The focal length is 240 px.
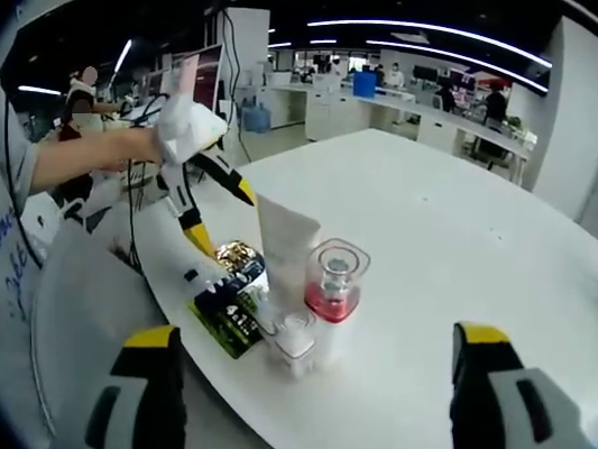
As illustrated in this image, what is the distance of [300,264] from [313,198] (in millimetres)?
370

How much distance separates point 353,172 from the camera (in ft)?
2.14

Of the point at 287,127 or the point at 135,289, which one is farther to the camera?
the point at 287,127

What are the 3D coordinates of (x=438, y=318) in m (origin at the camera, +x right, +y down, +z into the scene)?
(0.196, 0.135, 0.274)

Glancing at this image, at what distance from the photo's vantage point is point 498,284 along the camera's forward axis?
30.6 cm

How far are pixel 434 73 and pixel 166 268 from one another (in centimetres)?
550.0

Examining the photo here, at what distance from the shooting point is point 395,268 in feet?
1.17

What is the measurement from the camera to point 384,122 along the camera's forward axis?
110.96 inches

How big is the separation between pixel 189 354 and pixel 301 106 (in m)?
3.88

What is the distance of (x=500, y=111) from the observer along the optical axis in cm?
228.6

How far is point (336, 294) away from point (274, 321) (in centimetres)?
5.6

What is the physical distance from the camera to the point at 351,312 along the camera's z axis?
17.1 cm

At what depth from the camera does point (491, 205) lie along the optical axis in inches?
20.94

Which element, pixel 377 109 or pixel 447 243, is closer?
pixel 447 243

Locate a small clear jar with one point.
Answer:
[293,339]

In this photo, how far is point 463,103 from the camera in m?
2.89

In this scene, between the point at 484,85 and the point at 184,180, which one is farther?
the point at 484,85

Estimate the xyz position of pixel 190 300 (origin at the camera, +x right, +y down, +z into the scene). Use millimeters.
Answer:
(-160, 109, 305)

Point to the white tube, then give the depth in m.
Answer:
(286,249), 0.176 m
